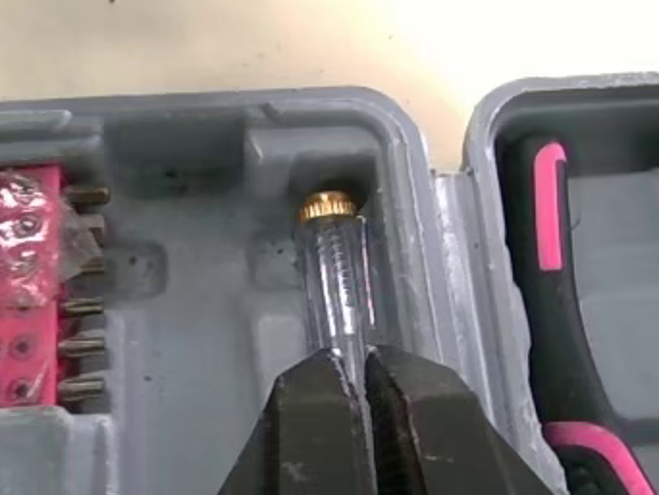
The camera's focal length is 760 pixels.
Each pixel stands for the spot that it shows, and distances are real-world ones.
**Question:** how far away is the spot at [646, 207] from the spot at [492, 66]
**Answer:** About 47mm

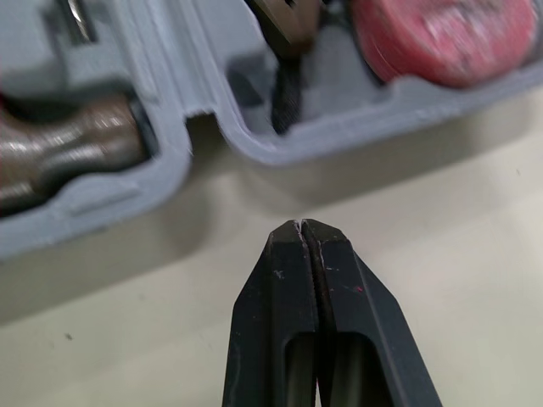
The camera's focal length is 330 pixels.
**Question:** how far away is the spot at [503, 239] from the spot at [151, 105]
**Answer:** About 117mm

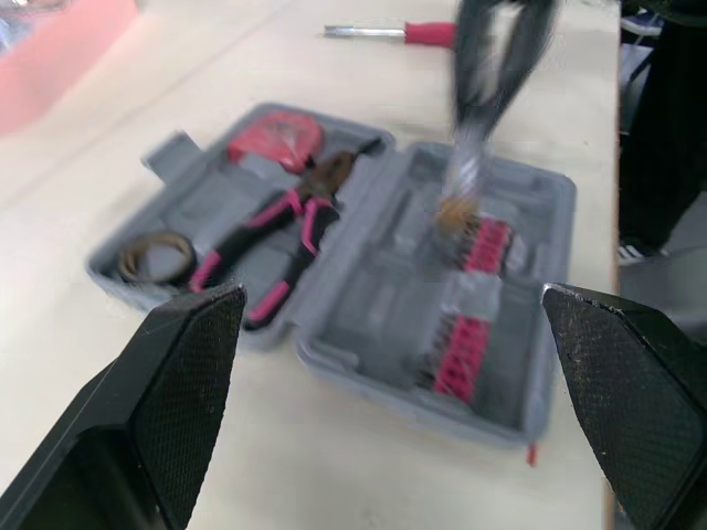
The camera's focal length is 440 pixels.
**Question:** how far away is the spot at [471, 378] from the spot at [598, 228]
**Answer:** About 168mm

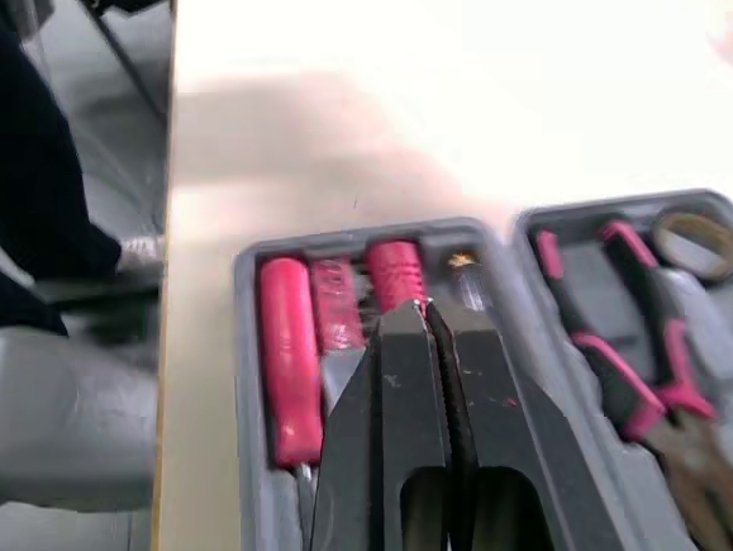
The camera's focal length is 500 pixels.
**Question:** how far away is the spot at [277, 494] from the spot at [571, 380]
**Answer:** About 118mm

